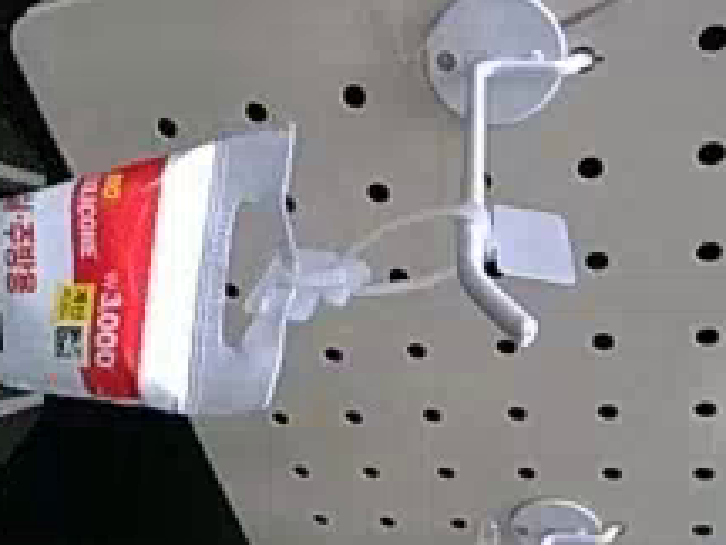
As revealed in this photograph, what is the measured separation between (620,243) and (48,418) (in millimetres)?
290

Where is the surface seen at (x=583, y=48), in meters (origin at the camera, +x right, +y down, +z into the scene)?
(0.053, -0.054, 0.179)

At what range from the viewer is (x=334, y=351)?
9.81 inches

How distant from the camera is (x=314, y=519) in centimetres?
30.3

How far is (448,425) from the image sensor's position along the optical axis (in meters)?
0.257

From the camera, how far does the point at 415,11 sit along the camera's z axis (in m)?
0.183

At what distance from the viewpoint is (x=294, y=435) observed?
0.277m

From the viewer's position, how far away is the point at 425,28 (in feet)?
0.604

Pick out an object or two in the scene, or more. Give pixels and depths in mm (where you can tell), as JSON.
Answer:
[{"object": "white hook", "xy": [478, 173]}, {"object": "tube", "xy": [112, 287], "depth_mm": 130}]

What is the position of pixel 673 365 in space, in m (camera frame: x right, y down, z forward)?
(0.095, 0.028, 0.224)

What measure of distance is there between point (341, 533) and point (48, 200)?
21.5cm

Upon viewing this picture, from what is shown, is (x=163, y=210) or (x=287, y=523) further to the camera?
(x=287, y=523)

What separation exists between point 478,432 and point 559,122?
0.380ft

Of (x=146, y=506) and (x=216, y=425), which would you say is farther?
(x=146, y=506)

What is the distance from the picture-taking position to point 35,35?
207 mm

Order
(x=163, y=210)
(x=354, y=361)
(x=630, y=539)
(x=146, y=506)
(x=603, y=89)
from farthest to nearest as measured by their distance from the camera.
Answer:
(x=146, y=506) → (x=630, y=539) → (x=354, y=361) → (x=603, y=89) → (x=163, y=210)

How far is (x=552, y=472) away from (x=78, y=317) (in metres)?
0.186

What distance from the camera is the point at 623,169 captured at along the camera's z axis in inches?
7.61
